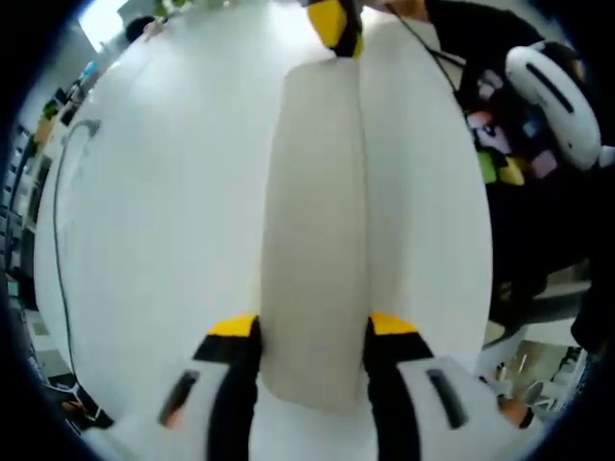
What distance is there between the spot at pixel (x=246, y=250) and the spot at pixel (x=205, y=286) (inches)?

1.7 inches

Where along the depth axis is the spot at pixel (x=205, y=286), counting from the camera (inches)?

4.9 inches

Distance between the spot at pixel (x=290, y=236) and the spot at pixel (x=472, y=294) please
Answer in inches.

6.1 inches

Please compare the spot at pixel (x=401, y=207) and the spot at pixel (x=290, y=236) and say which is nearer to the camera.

the spot at pixel (x=290, y=236)

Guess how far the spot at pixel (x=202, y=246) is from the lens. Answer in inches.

5.1 inches

